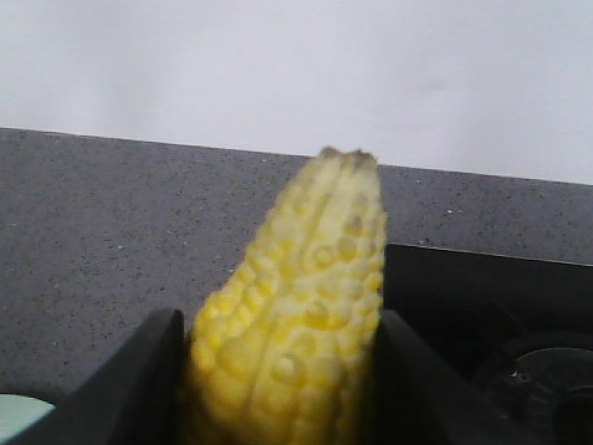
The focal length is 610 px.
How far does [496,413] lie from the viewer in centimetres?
8.6

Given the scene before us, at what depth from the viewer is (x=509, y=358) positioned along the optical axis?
0.481 m

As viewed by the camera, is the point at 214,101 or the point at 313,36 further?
the point at 214,101

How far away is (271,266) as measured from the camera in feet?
0.351

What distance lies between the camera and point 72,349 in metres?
0.502

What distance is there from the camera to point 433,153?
2.044 feet

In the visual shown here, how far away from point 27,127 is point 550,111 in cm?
53.3

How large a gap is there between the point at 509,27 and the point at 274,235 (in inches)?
18.26

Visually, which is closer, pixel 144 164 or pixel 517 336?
pixel 517 336

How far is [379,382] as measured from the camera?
0.343 feet

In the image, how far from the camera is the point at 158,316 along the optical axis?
11.2 cm

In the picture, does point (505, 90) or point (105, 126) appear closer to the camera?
point (505, 90)

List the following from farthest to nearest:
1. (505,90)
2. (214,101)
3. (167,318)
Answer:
(214,101) → (505,90) → (167,318)

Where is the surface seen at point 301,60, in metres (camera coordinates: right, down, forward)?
(0.005, -0.147, 0.555)

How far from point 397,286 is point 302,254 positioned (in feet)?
1.461

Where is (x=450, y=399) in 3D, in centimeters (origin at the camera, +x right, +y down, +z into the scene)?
(2.1, 2.4, 8.7)

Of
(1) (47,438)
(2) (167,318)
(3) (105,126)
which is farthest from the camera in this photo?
(3) (105,126)

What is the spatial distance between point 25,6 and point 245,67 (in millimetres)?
205

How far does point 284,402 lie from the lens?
3.84 inches

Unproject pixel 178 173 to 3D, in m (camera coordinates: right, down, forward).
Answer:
(-0.122, -0.051, 0.631)

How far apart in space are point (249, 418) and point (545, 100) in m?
0.533

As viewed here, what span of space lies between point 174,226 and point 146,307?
0.296ft

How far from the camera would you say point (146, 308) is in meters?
0.528
